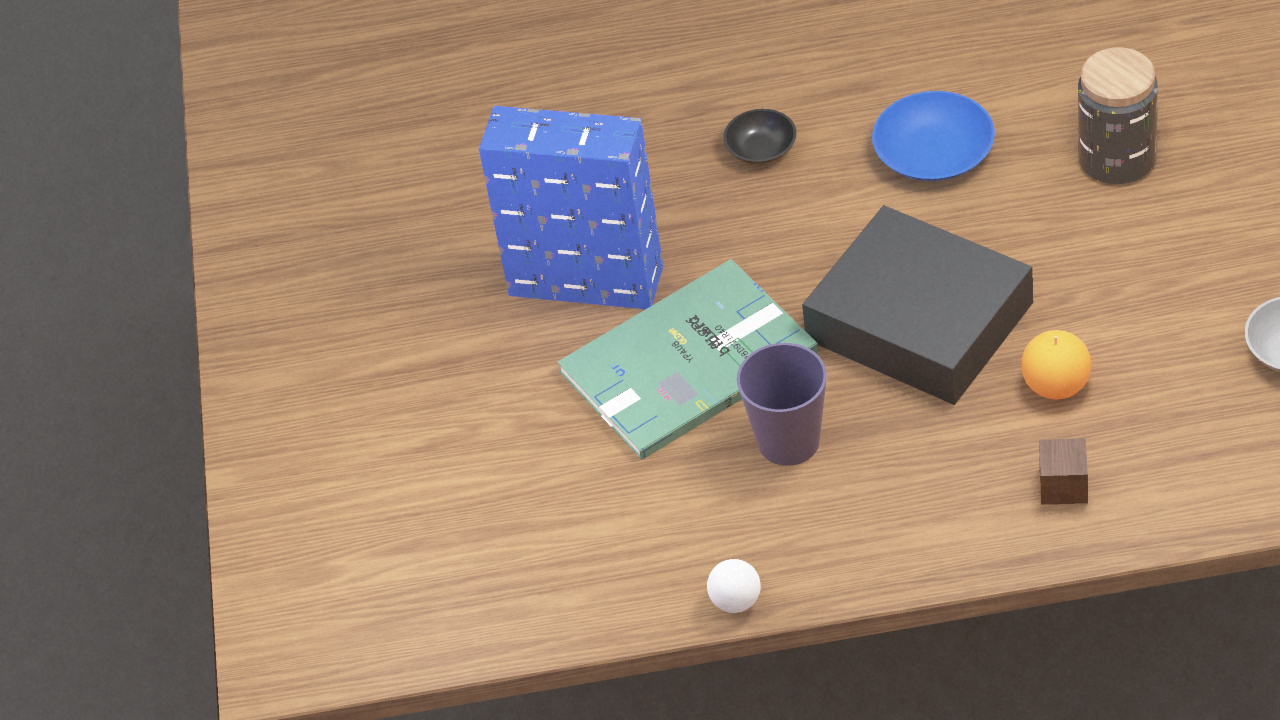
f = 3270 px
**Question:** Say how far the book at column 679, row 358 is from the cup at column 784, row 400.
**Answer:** approx. 0.13 m

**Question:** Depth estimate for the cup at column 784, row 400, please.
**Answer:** approx. 3.20 m

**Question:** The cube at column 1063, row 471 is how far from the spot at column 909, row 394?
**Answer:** approx. 0.21 m

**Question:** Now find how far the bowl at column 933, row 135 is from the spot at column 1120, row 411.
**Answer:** approx. 0.42 m

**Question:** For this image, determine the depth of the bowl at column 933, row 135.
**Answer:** approx. 3.44 m

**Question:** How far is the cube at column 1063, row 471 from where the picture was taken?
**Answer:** approx. 3.08 m

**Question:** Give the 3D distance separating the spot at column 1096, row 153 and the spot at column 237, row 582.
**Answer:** approx. 0.98 m

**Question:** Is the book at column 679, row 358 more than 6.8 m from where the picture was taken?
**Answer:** nope

